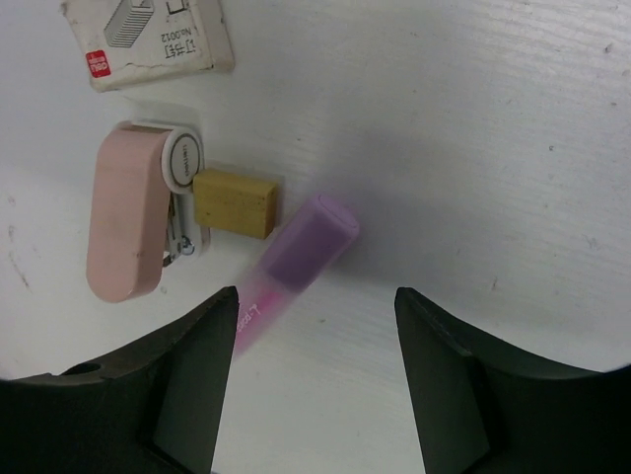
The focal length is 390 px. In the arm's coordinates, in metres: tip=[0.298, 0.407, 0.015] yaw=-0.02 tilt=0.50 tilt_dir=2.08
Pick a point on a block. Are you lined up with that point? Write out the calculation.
Block: pixel (235, 202)
Going straight down, the gripper lands at: (330, 269)
Error right in the image ≈ -0.036 m
Error up in the image ≈ 0.032 m
Image right, in the arm's axes = (cos(yaw), sin(yaw)) = (cos(-0.02), sin(-0.02)) = (1.000, -0.020)
Image up, in the arm's axes = (-sin(yaw), cos(yaw)) = (0.020, 1.000)
Move = error right × image right + error up × image up = -0.036 × (1.000, -0.020) + 0.032 × (0.020, 1.000) = (-0.035, 0.033) m
New position = tip + move = (0.298, 0.407) + (-0.035, 0.033) = (0.263, 0.440) m
Length of the move = √((-0.035)² + 0.033²) = 0.048 m
Lined up (within 0.02 m)? 0.048 ≥ 0.02, so no
